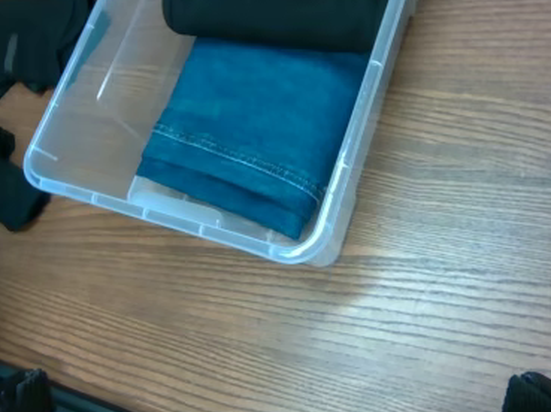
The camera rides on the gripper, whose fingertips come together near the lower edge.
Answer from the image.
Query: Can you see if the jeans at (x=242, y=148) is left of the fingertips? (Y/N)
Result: Y.
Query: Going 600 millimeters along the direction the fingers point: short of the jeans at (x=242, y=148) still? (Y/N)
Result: N.
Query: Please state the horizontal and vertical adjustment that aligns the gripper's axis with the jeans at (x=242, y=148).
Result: 33 millimeters to the left, 52 millimeters down.
